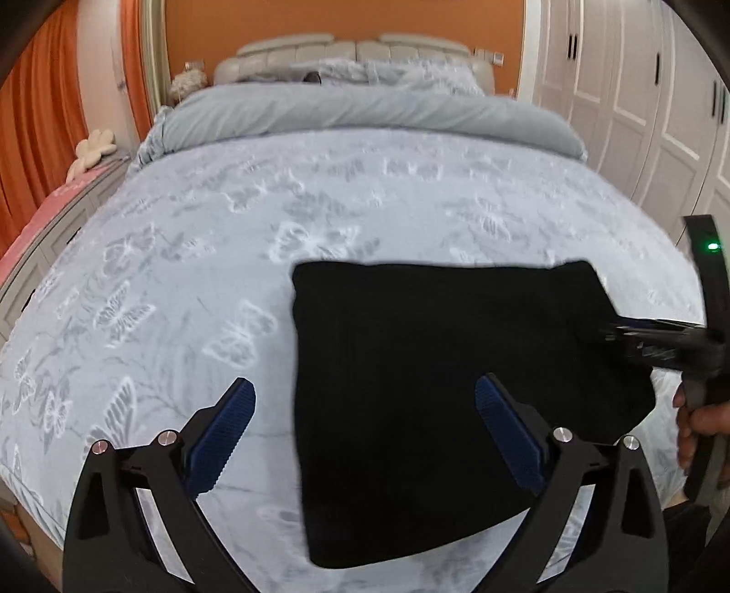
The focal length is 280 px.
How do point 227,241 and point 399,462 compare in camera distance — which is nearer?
point 399,462

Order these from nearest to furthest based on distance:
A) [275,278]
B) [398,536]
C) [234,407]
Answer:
1. [234,407]
2. [398,536]
3. [275,278]

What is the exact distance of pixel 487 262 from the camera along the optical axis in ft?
1.033

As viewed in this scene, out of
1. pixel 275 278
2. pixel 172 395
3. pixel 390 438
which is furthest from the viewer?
pixel 275 278

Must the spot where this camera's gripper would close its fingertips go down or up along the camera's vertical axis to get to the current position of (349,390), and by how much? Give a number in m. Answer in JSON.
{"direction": "down", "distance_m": 0.027}

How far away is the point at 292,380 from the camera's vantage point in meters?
0.214

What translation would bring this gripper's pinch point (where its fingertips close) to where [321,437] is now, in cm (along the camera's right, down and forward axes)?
(-2.5, 5.2, 2.6)

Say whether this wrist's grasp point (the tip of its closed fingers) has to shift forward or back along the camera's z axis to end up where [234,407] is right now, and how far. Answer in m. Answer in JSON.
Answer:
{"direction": "back", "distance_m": 0.037}

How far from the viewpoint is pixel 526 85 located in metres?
1.506

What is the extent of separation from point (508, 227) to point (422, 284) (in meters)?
0.228

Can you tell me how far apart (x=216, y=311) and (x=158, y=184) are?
57.6 centimetres

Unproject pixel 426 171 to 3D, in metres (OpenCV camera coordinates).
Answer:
(0.126, -0.246, 0.507)

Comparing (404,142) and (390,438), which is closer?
(390,438)

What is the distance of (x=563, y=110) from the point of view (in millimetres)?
1312

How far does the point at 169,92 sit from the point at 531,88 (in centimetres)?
280.0

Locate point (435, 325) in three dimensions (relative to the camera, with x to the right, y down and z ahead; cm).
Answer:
(5.6, 2.3, 21.3)

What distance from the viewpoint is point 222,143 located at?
0.748 meters

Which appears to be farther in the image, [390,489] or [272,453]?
[272,453]

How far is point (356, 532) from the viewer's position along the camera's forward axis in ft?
0.384

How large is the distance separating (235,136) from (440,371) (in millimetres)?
971

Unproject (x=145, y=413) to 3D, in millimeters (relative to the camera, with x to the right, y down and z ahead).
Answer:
(-195, 105, 179)

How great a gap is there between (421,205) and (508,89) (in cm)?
199.1

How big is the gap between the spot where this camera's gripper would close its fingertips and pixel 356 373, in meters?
0.057

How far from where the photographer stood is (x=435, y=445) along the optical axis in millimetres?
151

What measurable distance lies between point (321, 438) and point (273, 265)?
21.2 cm

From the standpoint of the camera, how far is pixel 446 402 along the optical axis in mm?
169

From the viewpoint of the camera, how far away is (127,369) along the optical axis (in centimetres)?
20.5
